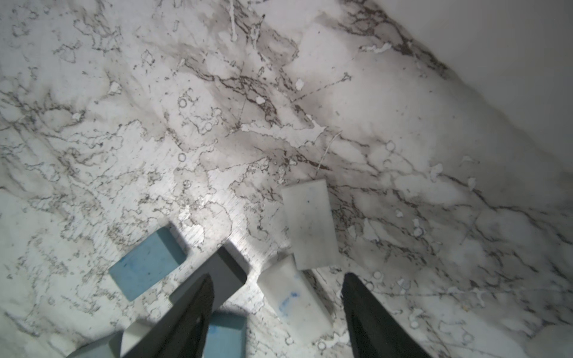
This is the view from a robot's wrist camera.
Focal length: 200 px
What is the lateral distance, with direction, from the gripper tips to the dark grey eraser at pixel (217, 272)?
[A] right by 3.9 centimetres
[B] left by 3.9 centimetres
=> B
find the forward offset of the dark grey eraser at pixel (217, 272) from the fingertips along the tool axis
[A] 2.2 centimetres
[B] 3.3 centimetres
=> A
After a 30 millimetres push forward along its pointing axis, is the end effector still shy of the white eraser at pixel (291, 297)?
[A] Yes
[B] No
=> B
